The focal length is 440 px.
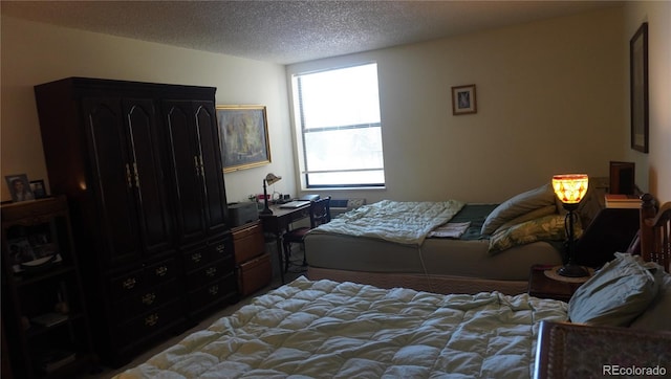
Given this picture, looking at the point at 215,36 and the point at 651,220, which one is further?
the point at 215,36

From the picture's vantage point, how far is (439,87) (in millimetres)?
4965

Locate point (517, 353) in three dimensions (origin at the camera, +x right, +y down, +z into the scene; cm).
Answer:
(65, 58, 156)

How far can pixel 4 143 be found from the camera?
2.88 m

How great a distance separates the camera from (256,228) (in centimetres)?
438

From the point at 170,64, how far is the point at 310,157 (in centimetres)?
232

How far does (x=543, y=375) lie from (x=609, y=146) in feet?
13.8

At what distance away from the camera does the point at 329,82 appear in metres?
5.62

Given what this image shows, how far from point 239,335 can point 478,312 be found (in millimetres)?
1068

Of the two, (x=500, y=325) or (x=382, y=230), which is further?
(x=382, y=230)

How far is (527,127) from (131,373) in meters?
4.31

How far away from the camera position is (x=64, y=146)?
2.98 m

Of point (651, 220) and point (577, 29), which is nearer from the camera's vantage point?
point (651, 220)

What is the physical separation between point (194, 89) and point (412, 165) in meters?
2.66

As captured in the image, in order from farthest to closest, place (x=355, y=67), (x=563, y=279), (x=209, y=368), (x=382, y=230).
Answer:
(x=355, y=67) > (x=382, y=230) > (x=563, y=279) > (x=209, y=368)

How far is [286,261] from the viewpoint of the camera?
4.74 meters

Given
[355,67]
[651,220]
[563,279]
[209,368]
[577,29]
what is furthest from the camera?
[355,67]

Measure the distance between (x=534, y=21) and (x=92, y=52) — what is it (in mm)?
4061

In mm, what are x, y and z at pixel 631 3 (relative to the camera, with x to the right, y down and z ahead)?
(2354, -1479, 3490)

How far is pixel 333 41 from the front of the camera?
450 centimetres

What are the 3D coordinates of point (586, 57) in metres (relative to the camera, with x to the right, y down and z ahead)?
(2.46, -1.30, 4.30)

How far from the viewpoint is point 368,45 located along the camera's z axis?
16.0 ft

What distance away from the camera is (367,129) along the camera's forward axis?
18.1 ft
